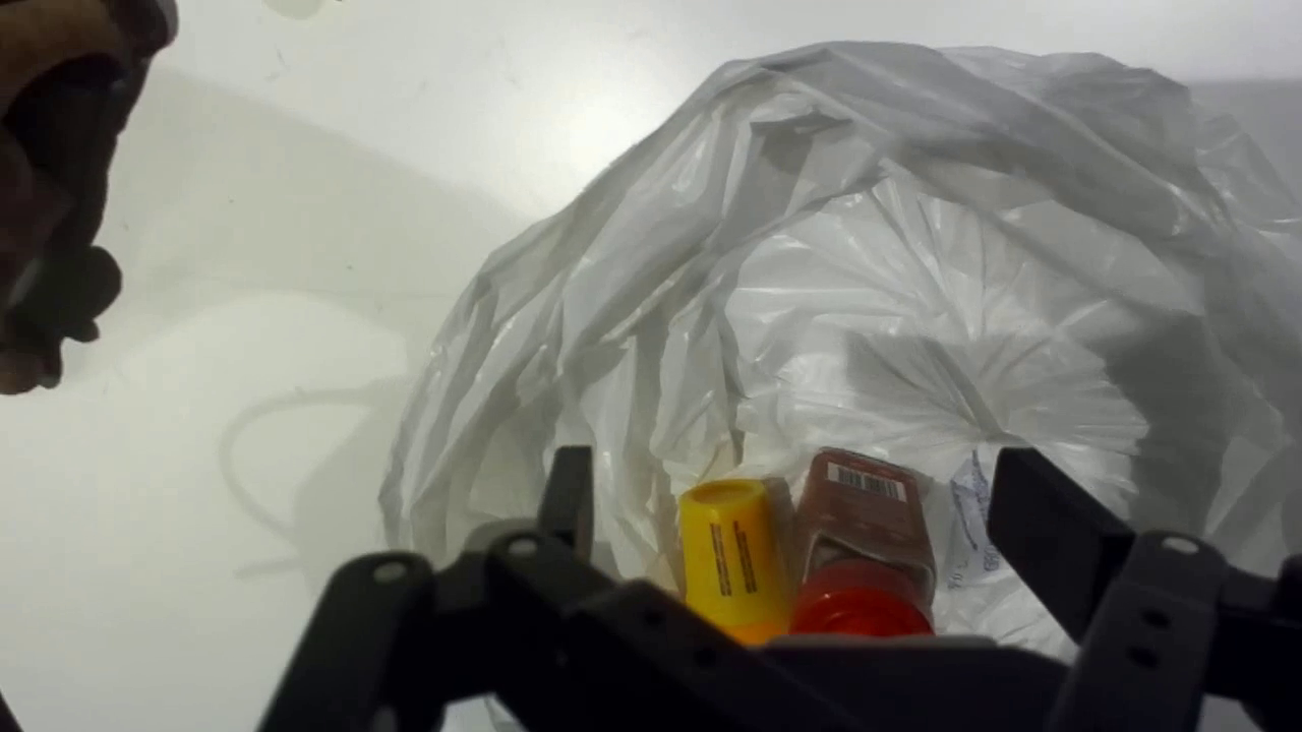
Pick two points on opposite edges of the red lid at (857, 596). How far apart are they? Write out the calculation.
Actual span ~ 3.6 cm
Opposite edges: (798, 595), (921, 599)
Span in pixels = sqrt((921 - 798)**2 + (599 - 595)**2) = 123 px
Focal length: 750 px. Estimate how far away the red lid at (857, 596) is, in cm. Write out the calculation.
Distance from the camera = focal length * actual span / span in pixels = 750 * 3.6 / 123 = 22.0 cm
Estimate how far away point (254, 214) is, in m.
0.355
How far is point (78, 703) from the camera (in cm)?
50.3
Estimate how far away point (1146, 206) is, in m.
0.250
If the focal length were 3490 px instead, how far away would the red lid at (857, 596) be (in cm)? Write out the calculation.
Distance from the camera = focal length * actual span / span in pixels = 3490 * 3.6 / 123 = 102.1 cm
